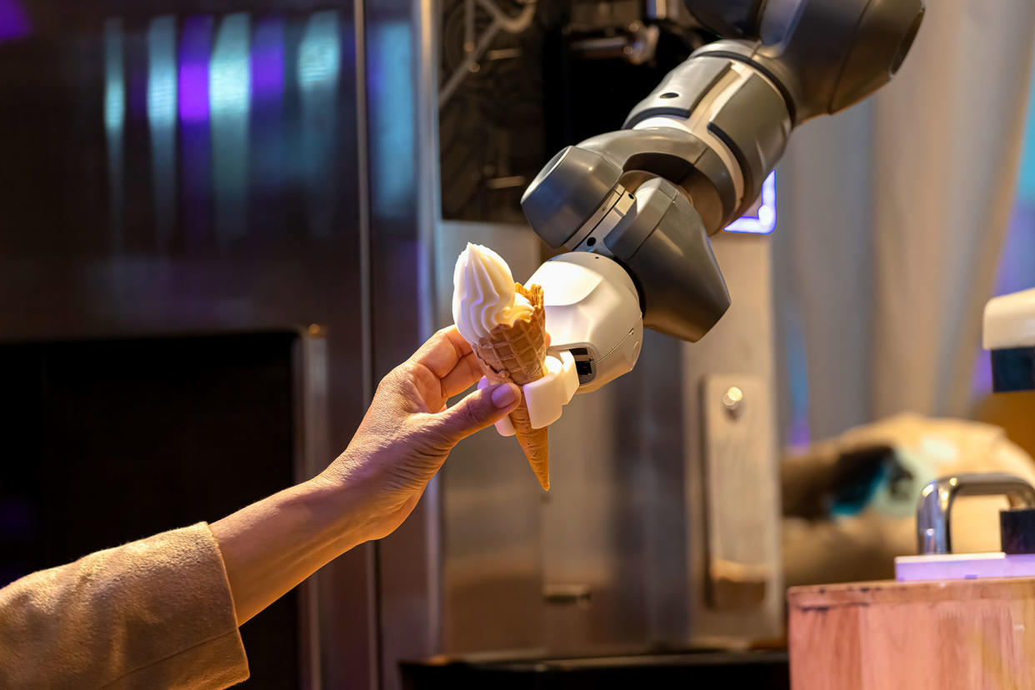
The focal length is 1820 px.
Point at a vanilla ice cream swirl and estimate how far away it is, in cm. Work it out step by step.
Position in the image: (484, 294)
Endpoints: (476, 244), (491, 331)
Size in pixels = sqrt((491 - 476)**2 + (331 - 244)**2) = 88 px
True size ~ 6.4 cm
Depth = focal length * true size / size in pixels = 1820 * 6.4 / 88 = 132.4 cm
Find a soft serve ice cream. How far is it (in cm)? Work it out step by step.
Position in the image: (505, 337)
Endpoints: (474, 244), (548, 487)
Size in pixels = sqrt((548 - 474)**2 + (487 - 244)**2) = 254 px
True size ~ 18.5 cm
Depth = focal length * true size / size in pixels = 1820 * 18.5 / 254 = 132.6 cm
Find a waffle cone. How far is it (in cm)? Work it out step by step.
Position in the image: (521, 368)
Endpoints: (514, 283), (543, 488)
Size in pixels = sqrt((543 - 514)**2 + (488 - 283)**2) = 207 px
True size ~ 15.2 cm
Depth = focal length * true size / size in pixels = 1820 * 15.2 / 207 = 133.6 cm
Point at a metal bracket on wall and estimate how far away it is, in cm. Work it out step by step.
Position in the image: (736, 491)
Endpoints: (734, 375), (740, 608)
Size in pixels = sqrt((740 - 734)**2 + (608 - 375)**2) = 233 px
True size ~ 29.3 cm
Depth = focal length * true size / size in pixels = 1820 * 29.3 / 233 = 228.9 cm
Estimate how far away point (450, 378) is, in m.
1.480
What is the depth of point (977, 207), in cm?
245.6
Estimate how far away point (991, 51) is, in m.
2.456
